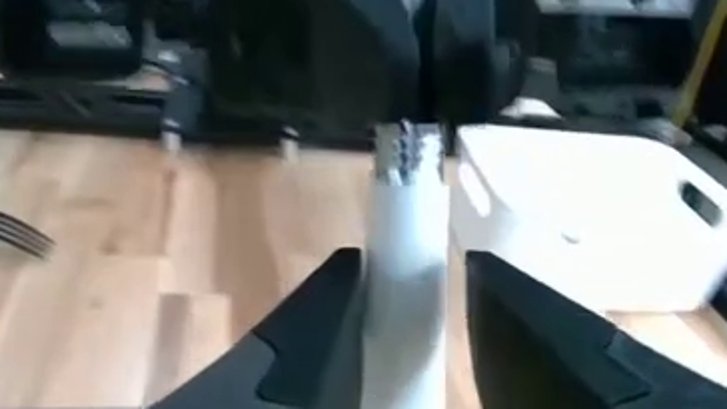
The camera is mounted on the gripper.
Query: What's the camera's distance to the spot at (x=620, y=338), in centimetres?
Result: 7.5
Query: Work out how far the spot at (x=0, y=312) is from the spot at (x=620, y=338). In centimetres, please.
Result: 39.4
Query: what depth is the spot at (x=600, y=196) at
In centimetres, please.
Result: 57.0
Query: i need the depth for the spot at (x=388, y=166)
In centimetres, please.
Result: 9.9
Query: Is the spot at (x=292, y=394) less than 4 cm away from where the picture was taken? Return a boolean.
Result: False
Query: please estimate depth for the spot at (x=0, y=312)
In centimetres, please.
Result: 38.3
